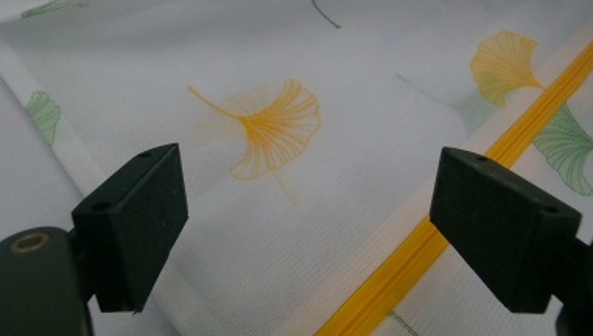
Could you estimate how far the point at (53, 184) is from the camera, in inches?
Approximately 4.9in

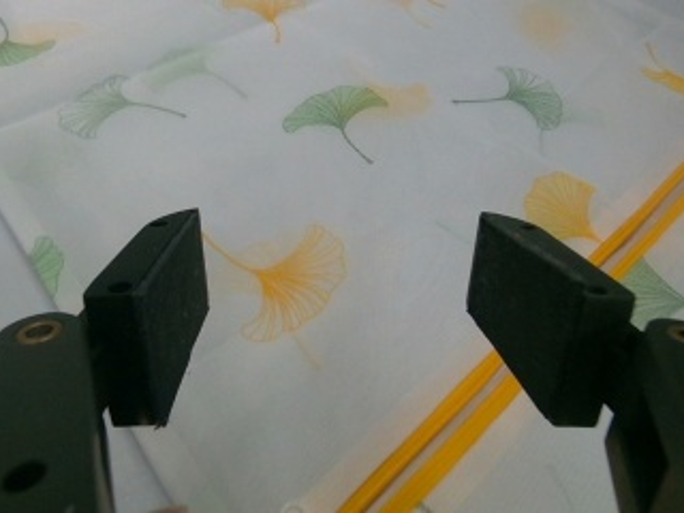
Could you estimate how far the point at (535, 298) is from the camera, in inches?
Approximately 3.5in

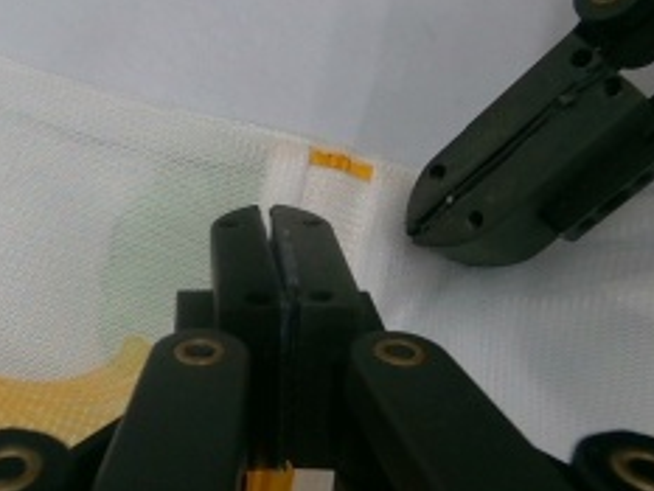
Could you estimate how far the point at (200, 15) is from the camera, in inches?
Approximately 5.5in

